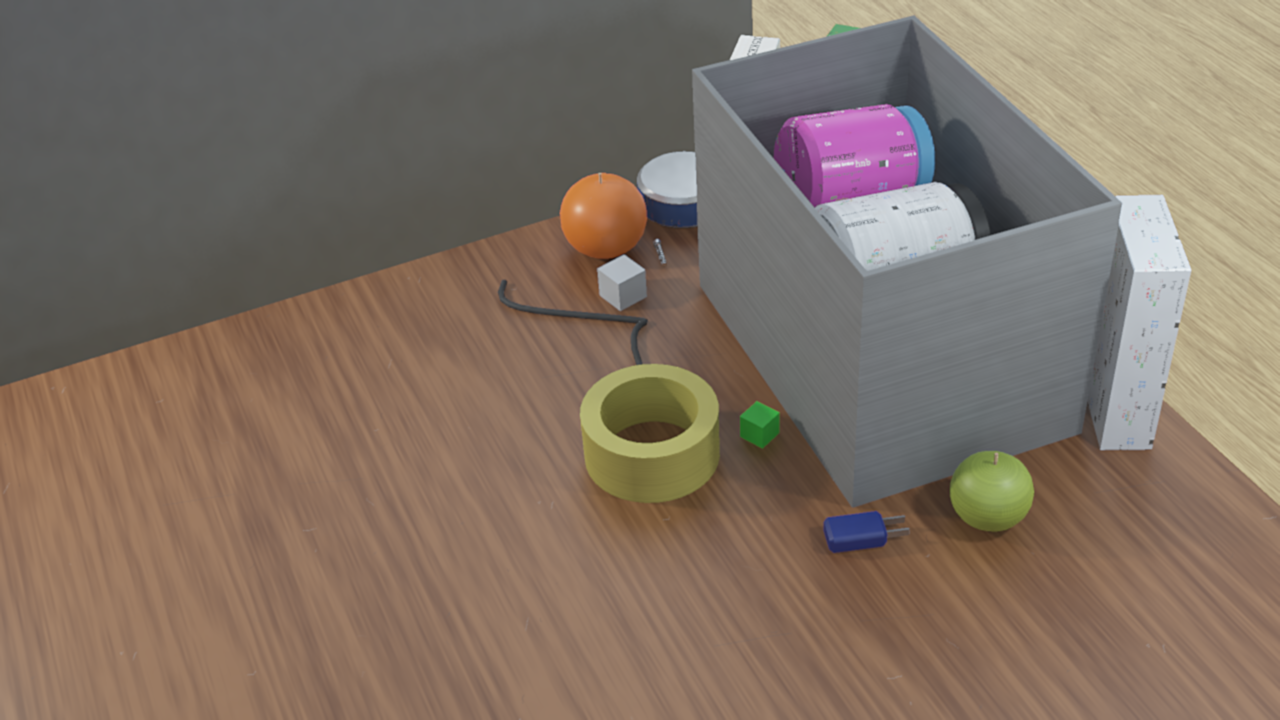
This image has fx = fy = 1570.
As the crow flies, the box near <1138, 325> to the can near <670, 190> is 48 centimeters.
The distance from the camera to the surface at <976, 165> is 126 centimeters.
With the box near <1138, 325> set to zero depth, the can near <670, 190> sits at 32 centimeters.
The surface at <777, 428> lies at a distance from the charger near <860, 531> of about 13 centimeters.
The charger near <860, 531> is at a depth of 114 centimeters.
The range from the camera to the surface at <1165, 325> is 113 centimeters.
The distance from the camera to the surface at <777, 428> comes out to 124 centimeters.
Relative to the camera, the surface at <1027, 439> sits at a depth of 121 centimeters.
